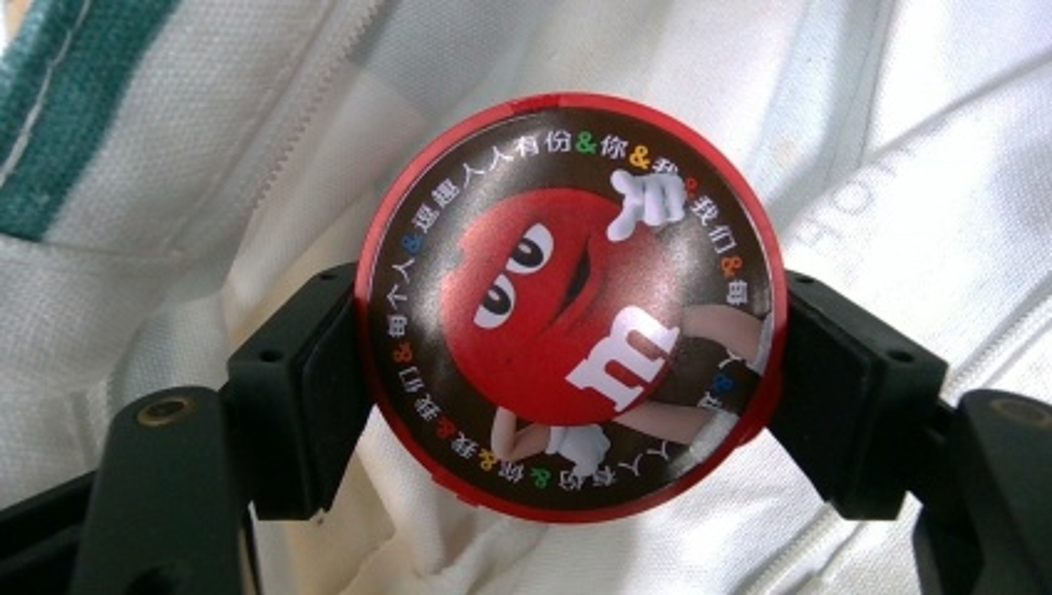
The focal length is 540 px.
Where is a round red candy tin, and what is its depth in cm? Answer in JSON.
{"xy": [571, 286], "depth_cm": 7.2}
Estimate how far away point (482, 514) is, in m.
0.132
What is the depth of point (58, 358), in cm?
7.0
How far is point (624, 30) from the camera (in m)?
0.146
